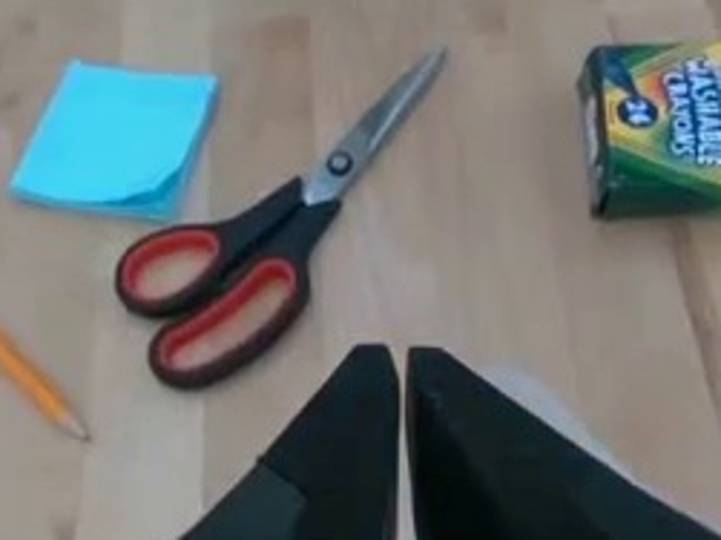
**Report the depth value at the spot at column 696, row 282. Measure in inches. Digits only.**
14.4

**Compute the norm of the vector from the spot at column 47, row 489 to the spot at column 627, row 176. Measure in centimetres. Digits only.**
25.0

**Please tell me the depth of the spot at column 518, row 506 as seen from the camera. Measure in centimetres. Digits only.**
6.9

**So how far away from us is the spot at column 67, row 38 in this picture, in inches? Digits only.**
18.0

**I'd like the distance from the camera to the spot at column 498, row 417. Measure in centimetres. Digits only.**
8.6

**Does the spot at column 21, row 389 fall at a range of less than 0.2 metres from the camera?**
No.

